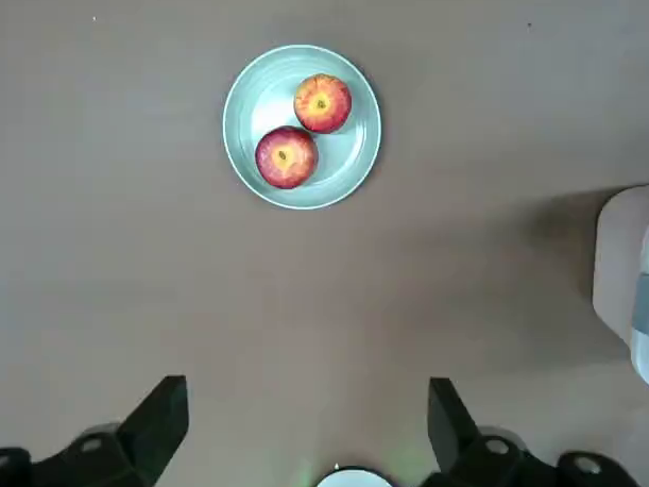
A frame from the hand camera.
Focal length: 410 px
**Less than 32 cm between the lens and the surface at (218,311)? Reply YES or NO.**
NO.

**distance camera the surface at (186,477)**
That's 70.9 cm.

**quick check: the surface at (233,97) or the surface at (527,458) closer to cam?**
The closer one is the surface at (527,458).

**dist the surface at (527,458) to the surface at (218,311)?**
Approximately 56.8 cm.

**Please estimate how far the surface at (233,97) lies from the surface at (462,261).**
They're about 37.6 cm apart.

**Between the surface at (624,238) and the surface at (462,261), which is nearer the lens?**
The nearer one is the surface at (624,238).

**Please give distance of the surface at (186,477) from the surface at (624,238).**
Looks like 75.9 cm.

